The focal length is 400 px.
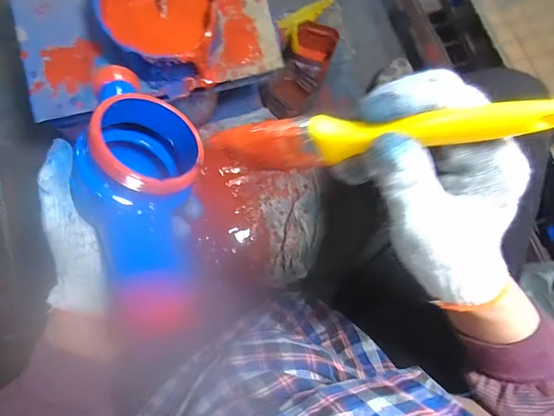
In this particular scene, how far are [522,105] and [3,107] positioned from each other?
0.911m

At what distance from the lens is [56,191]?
0.883 ft

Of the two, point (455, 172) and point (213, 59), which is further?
point (213, 59)

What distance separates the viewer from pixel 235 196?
30.19 inches

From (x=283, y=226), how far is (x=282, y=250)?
0.154ft

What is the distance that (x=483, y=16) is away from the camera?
0.695 metres

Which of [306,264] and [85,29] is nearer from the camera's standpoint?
[85,29]

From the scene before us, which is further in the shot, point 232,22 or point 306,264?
point 306,264

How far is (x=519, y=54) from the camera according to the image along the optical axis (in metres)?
0.684

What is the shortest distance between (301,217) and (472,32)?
17.48 inches

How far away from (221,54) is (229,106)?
0.248 meters

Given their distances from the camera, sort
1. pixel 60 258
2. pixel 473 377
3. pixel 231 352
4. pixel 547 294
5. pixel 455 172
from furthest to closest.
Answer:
pixel 547 294 > pixel 231 352 > pixel 473 377 > pixel 60 258 > pixel 455 172

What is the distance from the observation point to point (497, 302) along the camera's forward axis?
0.255m

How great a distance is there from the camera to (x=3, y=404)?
26.2 cm

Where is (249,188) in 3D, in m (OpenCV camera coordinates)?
(-0.056, -0.039, 0.770)

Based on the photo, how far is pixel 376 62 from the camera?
922 millimetres

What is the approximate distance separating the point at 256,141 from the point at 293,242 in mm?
520

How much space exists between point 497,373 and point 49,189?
339 millimetres

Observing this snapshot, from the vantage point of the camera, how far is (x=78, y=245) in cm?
27.9

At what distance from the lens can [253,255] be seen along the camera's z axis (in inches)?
29.48

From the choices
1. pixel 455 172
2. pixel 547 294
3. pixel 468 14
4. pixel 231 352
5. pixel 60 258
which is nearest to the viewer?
pixel 455 172

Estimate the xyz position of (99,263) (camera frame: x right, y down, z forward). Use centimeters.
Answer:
(-13.6, 4.2, 29.0)

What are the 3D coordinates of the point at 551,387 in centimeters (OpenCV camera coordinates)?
(17.3, 11.4, 27.7)
